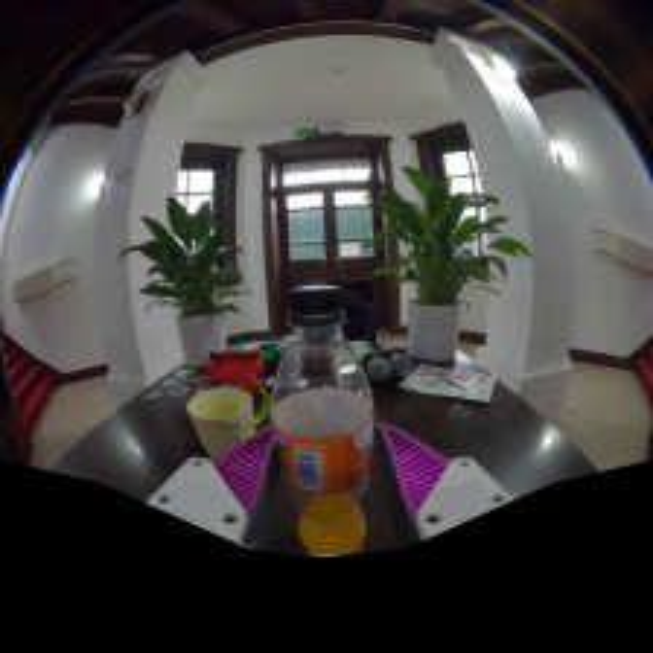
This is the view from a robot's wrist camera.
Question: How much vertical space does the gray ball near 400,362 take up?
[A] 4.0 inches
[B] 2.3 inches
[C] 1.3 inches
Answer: [B]

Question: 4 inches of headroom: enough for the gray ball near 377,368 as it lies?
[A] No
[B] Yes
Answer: [B]

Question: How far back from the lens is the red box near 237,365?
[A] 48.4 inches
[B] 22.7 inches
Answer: [B]

